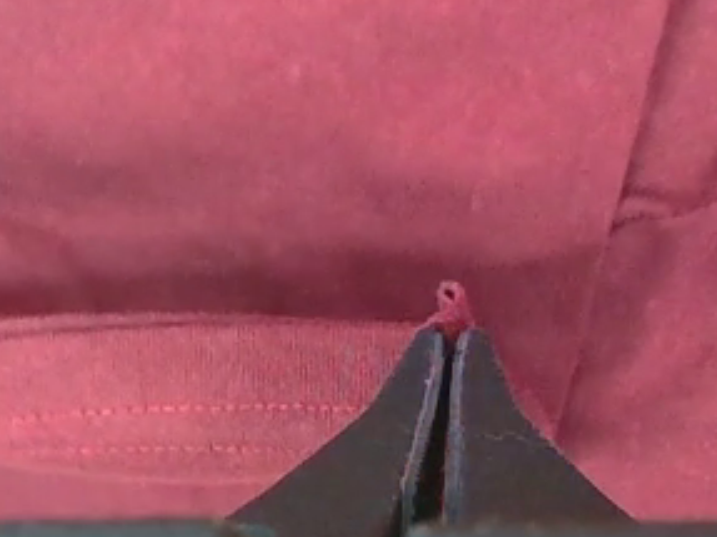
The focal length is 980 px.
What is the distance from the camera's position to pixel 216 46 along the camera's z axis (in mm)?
194

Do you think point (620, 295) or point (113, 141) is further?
point (113, 141)

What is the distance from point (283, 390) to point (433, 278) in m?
0.037

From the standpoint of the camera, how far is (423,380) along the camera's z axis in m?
0.122

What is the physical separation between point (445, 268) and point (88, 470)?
0.075 metres

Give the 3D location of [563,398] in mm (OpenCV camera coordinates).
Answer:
(40, 25, 190)

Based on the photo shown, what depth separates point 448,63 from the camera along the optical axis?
180 millimetres

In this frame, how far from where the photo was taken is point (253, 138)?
19.4cm

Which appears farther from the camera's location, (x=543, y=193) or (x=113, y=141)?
(x=113, y=141)

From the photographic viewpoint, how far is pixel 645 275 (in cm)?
17.8

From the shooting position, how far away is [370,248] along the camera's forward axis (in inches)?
7.60

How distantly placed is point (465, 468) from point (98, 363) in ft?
0.335

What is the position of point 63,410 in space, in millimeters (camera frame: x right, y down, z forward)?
(-51, 25, 181)

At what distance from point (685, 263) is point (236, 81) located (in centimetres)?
9.2

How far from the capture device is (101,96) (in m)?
0.200

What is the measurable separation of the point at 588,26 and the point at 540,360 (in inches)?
2.54

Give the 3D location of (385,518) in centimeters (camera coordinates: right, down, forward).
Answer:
(0.2, 2.0, 8.2)

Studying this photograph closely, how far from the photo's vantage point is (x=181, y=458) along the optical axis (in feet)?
0.593

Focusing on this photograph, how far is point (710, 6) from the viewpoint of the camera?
0.538ft
